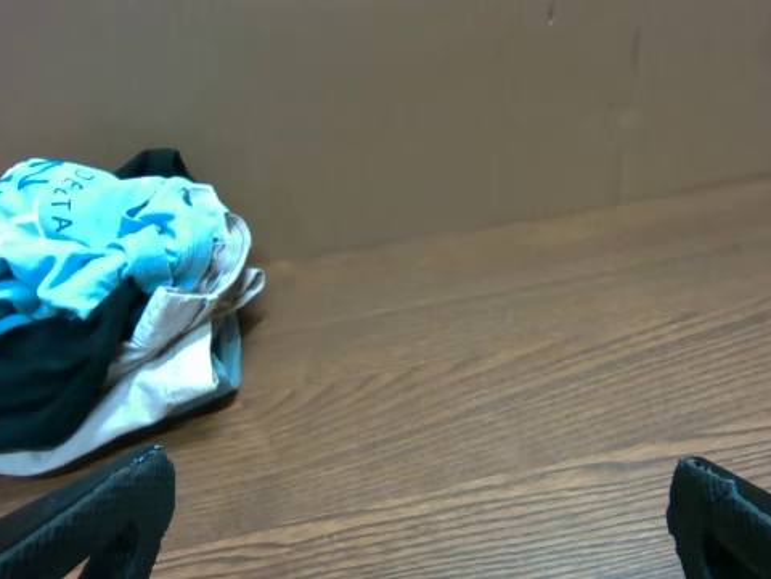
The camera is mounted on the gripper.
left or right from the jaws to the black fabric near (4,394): left
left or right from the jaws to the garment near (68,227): left
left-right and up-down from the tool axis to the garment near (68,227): 27.4cm to the left / 5.9cm down
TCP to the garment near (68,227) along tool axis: 30.7cm
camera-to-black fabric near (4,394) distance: 30.4cm
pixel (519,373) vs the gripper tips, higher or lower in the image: higher
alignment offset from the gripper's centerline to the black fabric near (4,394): 24.8cm to the left / 11.7cm down
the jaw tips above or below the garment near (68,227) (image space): below
